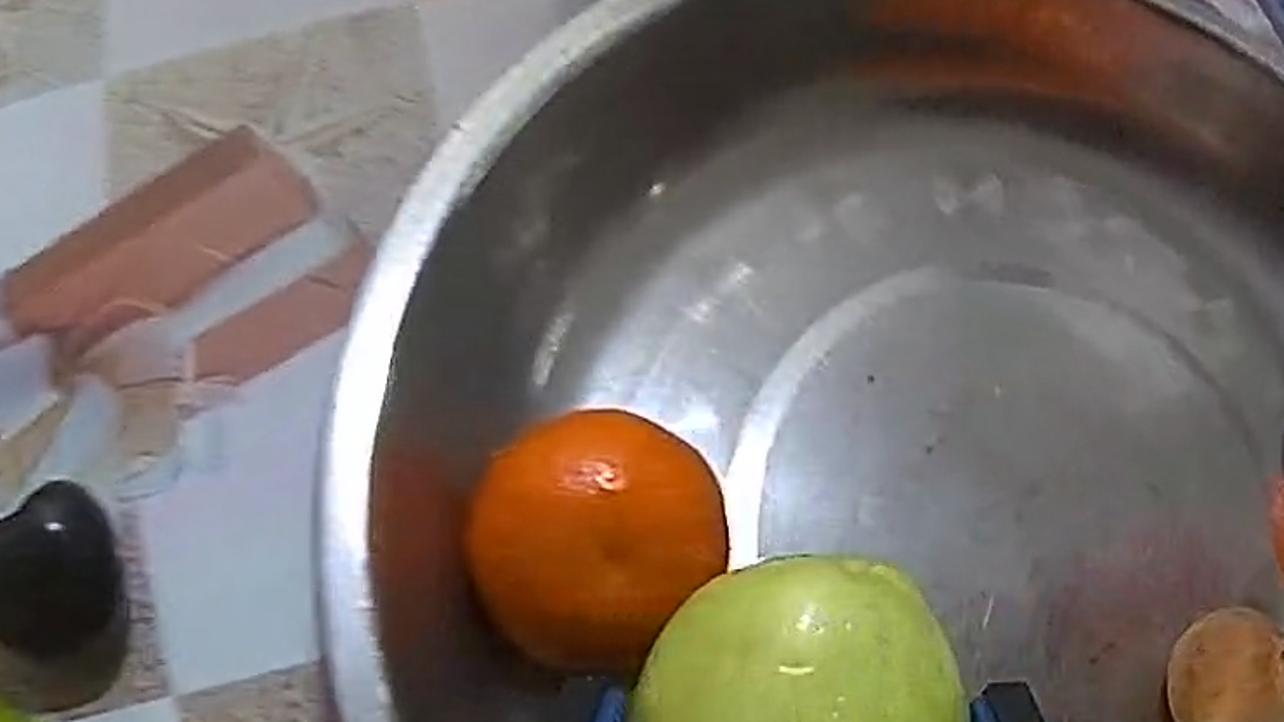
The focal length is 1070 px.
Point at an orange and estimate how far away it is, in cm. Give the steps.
Location: (596, 516)
Edge pixels: (502, 631), (678, 437)
Size in the image = sqrt((678 - 502)**2 + (631 - 437)**2) = 262 px
True size ~ 3.5 cm
Distance from the camera = focal length * true size / size in the image = 1070 * 3.5 / 262 = 14.3 cm
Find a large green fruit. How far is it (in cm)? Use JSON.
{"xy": [799, 710], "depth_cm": 10.0}
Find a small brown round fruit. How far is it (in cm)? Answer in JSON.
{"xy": [1243, 679], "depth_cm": 15.7}
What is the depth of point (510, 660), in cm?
14.5
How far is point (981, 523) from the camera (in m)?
0.181
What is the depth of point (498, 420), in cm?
15.5
